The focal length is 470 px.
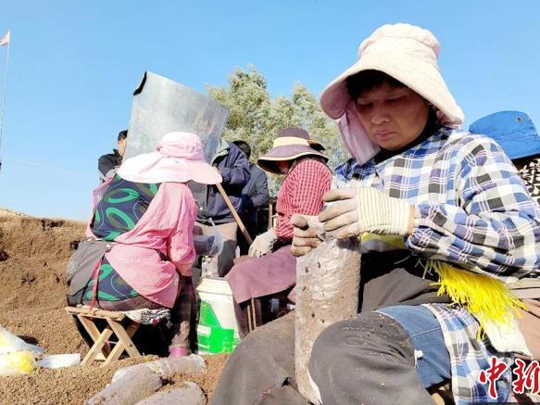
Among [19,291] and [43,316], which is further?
[19,291]

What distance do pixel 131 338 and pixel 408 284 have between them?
10.1 ft

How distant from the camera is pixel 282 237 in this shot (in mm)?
3480

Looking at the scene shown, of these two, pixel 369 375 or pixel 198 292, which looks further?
pixel 198 292

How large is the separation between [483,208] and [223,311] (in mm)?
2527

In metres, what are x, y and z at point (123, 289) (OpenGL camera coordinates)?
(-1.08, -0.64, -3.43)

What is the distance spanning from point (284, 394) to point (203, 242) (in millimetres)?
2760

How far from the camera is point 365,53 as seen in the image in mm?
1926

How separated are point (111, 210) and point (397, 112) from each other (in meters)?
2.54

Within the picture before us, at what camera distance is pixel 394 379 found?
50.6 inches

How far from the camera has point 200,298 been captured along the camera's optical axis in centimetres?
383

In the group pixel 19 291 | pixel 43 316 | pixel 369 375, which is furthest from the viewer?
pixel 19 291

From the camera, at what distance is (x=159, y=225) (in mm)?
3471

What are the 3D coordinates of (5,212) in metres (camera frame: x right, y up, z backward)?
(-6.89, -0.27, -12.13)

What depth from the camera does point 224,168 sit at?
596 cm

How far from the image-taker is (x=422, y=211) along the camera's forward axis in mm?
1468

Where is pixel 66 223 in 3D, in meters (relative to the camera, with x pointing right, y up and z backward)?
(-4.69, -0.49, -10.72)

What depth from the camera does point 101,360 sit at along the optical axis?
12.3ft

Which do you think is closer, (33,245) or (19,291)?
(19,291)

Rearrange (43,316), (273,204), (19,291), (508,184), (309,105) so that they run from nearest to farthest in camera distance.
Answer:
(508,184), (43,316), (19,291), (273,204), (309,105)

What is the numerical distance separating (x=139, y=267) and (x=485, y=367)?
2.54m

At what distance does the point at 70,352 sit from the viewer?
4.30 meters

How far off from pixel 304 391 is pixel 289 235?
5.91 ft
